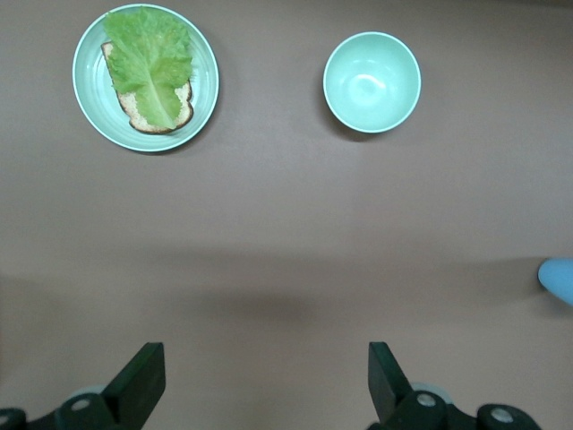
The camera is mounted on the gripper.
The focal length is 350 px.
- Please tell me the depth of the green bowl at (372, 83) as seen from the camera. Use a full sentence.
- The green bowl at (372, 83) lies at roughly 512mm from the camera.
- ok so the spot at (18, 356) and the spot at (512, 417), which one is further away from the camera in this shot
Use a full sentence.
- Of the spot at (18, 356) and the spot at (512, 417), the one farther from the camera is the spot at (18, 356).
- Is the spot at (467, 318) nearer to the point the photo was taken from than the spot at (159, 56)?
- nope
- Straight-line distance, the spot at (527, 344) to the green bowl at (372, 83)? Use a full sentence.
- From the spot at (527, 344) to the green bowl at (372, 83) it is 511mm.
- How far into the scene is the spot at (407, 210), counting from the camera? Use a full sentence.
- The z-distance from the camera to the spot at (407, 210) is 550mm.
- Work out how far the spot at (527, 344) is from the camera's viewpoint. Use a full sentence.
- The distance between the lens and the spot at (527, 344) is 590mm.
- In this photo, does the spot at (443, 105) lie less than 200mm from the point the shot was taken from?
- nope
